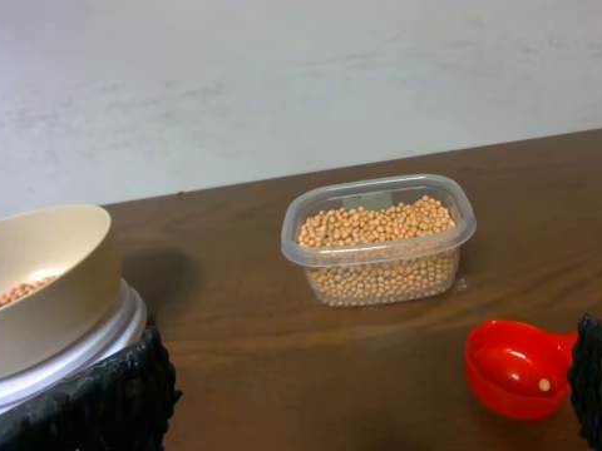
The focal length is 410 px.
TCP to the red scoop along tool axis ... 14.2 centimeters
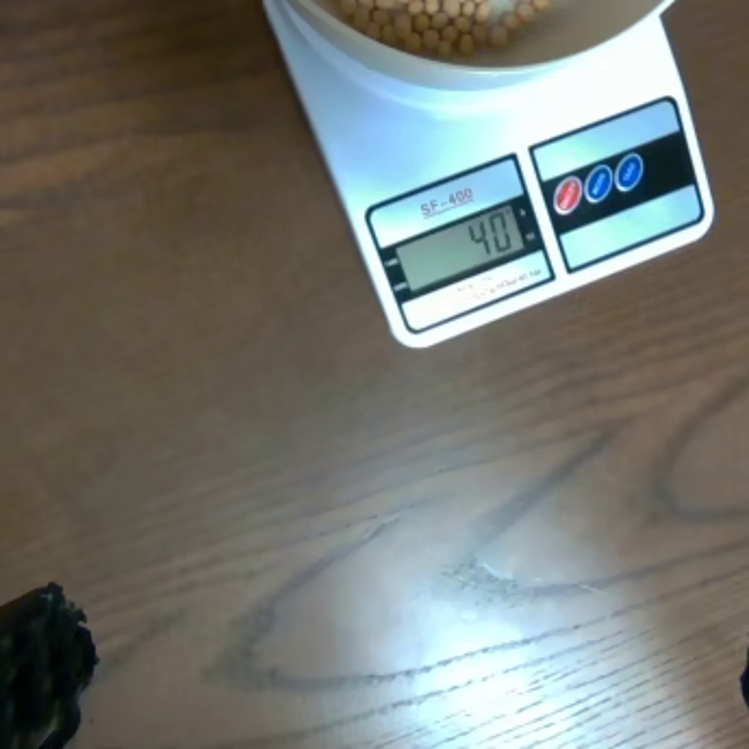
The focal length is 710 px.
TCP to the scale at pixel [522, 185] along tool axis ... 22.8 centimeters
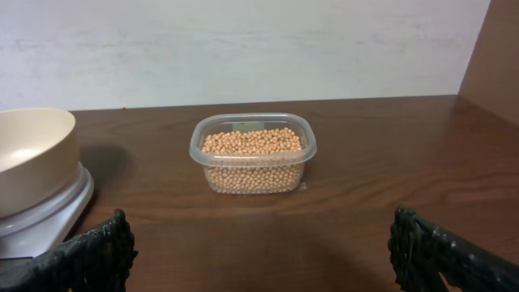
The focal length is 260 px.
TCP to the bowl at pixel [51, 132] along tool axis ... 24.9 centimeters
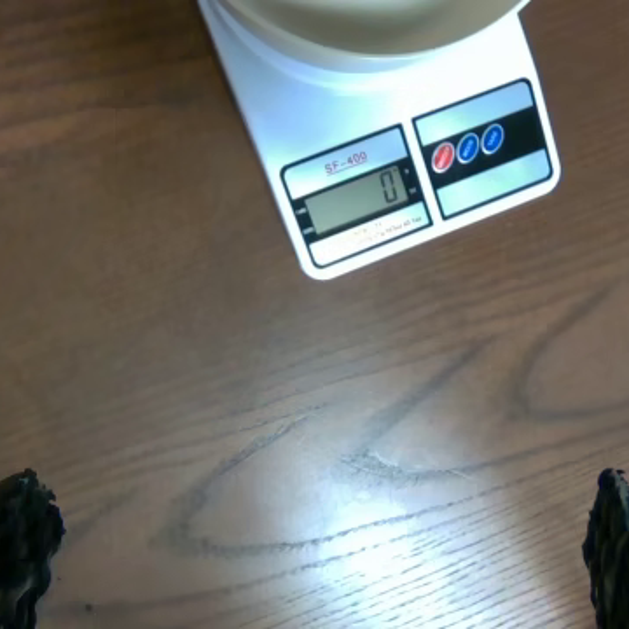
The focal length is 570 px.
TCP to the scale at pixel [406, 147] along tool axis ... 23.0 centimeters
